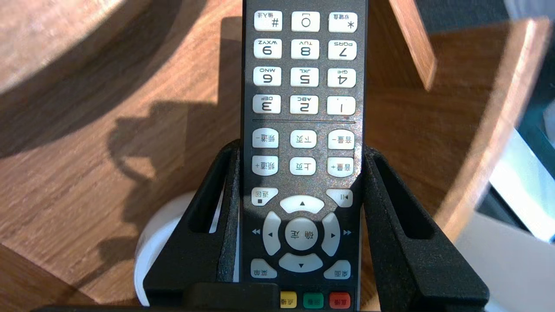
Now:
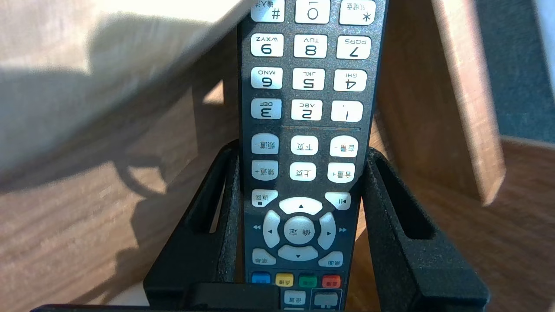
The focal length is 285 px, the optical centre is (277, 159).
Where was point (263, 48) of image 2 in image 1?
moved
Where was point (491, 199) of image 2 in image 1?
[426, 85]
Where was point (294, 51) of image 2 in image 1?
moved
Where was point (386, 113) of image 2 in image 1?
hidden
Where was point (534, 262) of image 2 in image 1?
[455, 120]
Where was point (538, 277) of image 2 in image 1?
[458, 129]
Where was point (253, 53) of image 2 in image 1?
moved
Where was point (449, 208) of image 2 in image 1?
[399, 103]
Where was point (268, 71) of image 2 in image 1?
moved
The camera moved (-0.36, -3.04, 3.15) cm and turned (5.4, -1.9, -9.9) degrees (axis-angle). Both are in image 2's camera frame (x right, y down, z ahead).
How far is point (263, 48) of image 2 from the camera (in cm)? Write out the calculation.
Match in image 1: it moved, so can't triangulate
Depth by eye: about 8.6 cm
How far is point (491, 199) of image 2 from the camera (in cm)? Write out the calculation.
Match in image 1: (426, 85)
Lens distortion: small
With the camera's turn undone = (426, 85) rotated by (-5.4, 1.9, 9.9) degrees = (444, 139)
Disparity in y = 139 - 199 = -60 px
Pixels from centre = 139 - 159 = -20 px
Depth = (focal length * move down - pixels from centre * move ahead) / disparity = (285 * (-3.04) - (-20) * 3.15) / (-60) = (-866.4 - (-63)) / (-60) = -803.4 / (-60) = 13.4 cm
